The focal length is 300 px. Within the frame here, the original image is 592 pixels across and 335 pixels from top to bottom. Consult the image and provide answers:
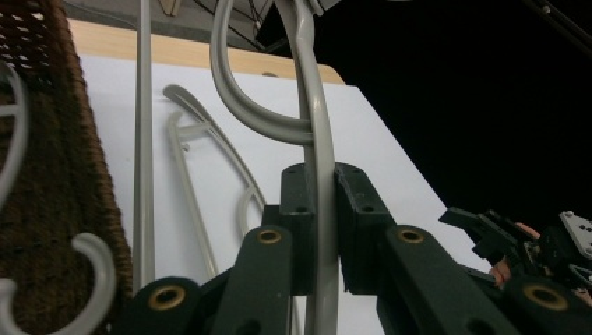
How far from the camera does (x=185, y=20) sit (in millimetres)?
1650

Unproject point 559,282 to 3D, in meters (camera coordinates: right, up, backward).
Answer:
(0.268, -0.117, -0.307)

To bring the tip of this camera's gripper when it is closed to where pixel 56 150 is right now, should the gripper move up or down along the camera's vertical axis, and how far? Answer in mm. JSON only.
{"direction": "up", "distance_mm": 24}

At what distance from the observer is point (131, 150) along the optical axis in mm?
330

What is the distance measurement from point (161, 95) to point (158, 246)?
209 millimetres

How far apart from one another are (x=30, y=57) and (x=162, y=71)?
0.152 m

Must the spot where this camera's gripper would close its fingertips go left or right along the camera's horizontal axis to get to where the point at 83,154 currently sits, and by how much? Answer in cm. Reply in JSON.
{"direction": "left", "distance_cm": 15.1}

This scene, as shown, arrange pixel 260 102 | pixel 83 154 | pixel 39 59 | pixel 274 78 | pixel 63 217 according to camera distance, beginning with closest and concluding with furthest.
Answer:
pixel 83 154, pixel 63 217, pixel 39 59, pixel 260 102, pixel 274 78

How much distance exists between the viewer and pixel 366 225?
0.073 metres

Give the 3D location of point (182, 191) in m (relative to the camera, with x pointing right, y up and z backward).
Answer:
(-0.126, -0.027, -0.334)

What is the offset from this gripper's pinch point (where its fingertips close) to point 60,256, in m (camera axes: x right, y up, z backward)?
(-0.197, -0.063, -0.126)

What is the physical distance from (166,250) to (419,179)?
0.526 metres

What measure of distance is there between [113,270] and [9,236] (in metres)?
0.135

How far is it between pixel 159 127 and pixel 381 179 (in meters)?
0.386

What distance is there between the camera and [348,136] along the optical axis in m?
0.588

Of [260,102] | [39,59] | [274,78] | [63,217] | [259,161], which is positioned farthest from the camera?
[274,78]

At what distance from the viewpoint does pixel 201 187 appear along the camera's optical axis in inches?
13.82

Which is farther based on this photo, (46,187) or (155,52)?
(155,52)

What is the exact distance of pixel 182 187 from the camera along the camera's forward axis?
337mm

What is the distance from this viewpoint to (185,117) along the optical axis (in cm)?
40.0

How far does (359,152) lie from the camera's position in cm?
57.6

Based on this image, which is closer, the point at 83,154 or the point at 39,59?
the point at 83,154

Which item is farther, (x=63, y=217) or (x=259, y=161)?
(x=259, y=161)

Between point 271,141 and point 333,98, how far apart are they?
23.9cm

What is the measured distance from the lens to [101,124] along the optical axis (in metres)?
0.328

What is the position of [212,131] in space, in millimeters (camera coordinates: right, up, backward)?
(-112, 48, -406)

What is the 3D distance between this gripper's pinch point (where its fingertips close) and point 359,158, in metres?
0.463
